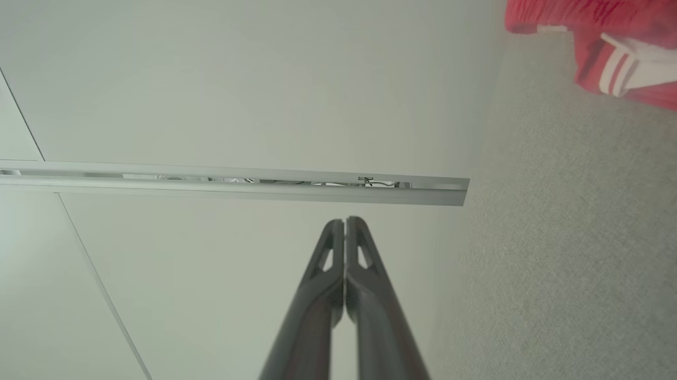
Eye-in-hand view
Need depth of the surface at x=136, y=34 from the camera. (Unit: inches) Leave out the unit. 17.0
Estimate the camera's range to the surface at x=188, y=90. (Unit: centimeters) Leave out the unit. 47.2
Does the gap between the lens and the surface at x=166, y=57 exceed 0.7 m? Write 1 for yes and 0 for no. 0
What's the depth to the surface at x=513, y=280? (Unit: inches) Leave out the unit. 11.7
